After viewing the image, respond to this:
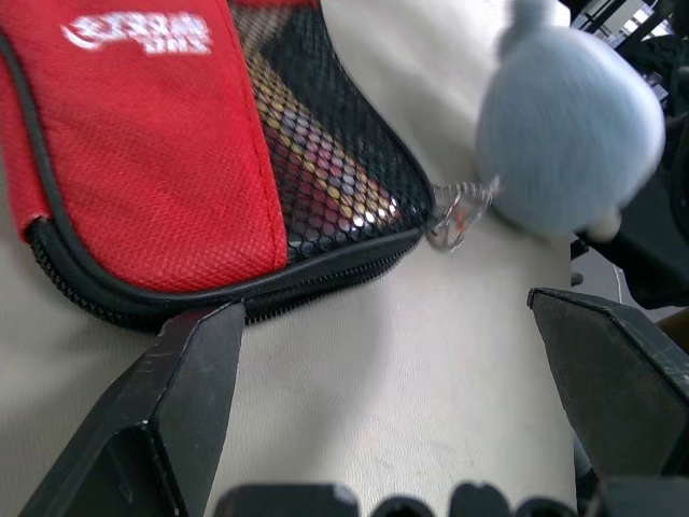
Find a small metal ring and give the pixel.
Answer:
(458, 210)

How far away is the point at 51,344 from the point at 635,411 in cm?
11.6

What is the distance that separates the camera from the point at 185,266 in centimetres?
9.9

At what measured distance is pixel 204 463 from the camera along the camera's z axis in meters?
0.074

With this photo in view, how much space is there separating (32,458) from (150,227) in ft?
0.174

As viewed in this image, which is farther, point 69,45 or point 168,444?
point 69,45

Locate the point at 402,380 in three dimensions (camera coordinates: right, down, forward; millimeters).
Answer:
(20, 42, 148)

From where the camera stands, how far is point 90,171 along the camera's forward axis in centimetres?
10.0

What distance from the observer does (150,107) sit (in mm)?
115

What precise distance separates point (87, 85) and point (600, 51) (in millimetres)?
182

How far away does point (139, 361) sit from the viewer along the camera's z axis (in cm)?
6.9

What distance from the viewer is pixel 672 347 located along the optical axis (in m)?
0.068

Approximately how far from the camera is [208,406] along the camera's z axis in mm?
77

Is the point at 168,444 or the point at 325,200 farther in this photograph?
the point at 325,200

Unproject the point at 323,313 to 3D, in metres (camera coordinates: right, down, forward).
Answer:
(-0.007, 0.018, 0.143)

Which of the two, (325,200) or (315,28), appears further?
(315,28)

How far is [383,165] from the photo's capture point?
0.513ft

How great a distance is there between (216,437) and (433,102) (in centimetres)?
22.3
